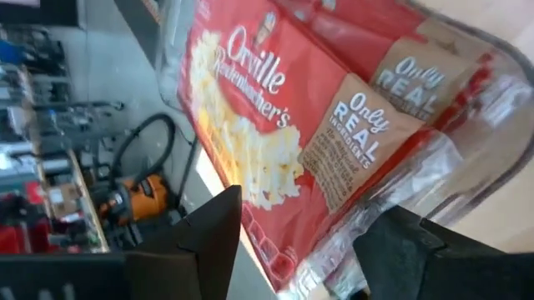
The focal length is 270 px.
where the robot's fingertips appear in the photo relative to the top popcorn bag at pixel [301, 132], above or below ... below
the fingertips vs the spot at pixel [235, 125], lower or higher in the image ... lower
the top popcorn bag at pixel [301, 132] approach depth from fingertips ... 1.2 cm
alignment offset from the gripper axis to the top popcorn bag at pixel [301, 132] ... 0.3 cm to the right; 2.5 cm up
